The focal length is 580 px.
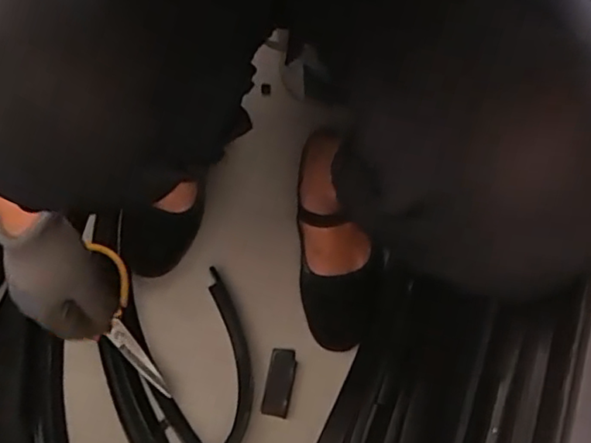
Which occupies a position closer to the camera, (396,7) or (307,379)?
(396,7)

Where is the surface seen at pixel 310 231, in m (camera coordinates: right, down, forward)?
(0.017, 0.011, 0.656)

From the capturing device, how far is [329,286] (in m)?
0.682

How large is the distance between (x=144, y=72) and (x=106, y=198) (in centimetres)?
6.5

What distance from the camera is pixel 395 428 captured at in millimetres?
605

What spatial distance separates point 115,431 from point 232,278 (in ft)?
0.691

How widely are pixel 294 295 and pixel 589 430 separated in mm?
434

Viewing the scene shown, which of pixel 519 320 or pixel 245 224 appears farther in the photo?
pixel 245 224

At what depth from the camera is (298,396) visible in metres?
0.638

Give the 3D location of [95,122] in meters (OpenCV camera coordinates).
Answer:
(-0.093, -0.046, 0.271)

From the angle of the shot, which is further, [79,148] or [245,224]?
[245,224]

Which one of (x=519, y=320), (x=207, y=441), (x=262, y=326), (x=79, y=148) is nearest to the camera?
(x=79, y=148)

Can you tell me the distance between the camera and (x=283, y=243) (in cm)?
69.9

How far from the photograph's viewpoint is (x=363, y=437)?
61.1 cm

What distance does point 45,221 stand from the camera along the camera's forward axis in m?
0.459

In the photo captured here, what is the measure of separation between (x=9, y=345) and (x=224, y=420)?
254 mm

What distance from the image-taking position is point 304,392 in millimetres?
640

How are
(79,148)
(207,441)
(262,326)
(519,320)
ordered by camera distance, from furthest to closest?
(262,326), (207,441), (519,320), (79,148)

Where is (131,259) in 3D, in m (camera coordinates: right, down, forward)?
(-0.192, 0.045, 0.682)

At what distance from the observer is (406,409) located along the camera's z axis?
61.1 cm

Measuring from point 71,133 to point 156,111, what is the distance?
0.139 ft

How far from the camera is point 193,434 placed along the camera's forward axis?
2.008 ft

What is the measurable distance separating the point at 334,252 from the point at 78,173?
0.401 m
